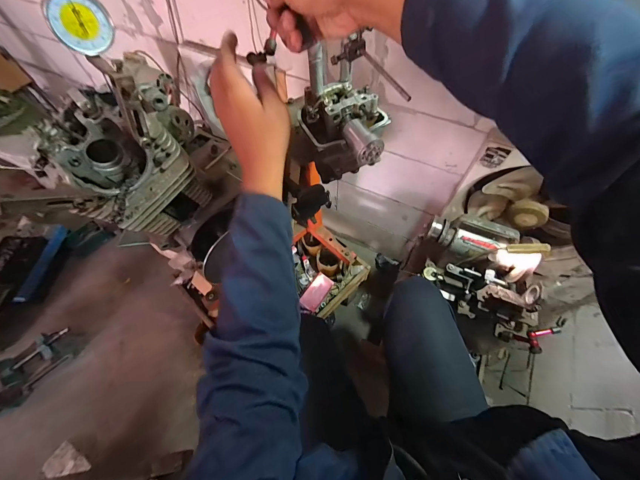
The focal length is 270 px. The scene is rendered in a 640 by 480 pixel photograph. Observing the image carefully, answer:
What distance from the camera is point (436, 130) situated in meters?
0.718

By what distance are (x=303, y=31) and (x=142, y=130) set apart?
8.67 inches

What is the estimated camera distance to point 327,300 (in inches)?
38.44

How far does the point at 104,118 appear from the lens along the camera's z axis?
330mm

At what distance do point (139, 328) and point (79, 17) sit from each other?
4.559 ft

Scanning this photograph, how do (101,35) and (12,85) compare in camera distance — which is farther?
(12,85)

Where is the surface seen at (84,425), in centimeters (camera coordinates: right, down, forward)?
(-92.2, 72.8, 107.2)

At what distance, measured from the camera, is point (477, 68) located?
0.211 metres

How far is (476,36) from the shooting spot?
7.92 inches

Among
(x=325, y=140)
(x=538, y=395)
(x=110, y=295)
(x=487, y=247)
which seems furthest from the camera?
(x=110, y=295)

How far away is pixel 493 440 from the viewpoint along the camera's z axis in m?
0.304

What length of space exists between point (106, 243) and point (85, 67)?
2.975 ft

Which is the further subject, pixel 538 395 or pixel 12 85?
pixel 12 85

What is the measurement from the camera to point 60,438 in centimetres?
100.6

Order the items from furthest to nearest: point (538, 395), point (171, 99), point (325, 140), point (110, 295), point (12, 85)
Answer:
point (12, 85) > point (110, 295) > point (538, 395) > point (171, 99) > point (325, 140)

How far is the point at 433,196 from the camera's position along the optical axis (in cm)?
89.7

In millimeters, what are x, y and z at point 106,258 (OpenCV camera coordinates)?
(-1041, 91, 1332)

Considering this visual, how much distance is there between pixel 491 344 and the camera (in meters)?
0.900

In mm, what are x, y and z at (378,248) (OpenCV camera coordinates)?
(288, 40, 1351)

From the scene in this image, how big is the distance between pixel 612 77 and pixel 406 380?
0.593 m

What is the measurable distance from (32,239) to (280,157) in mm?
1623

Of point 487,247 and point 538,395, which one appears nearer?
point 487,247

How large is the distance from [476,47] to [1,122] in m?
2.102
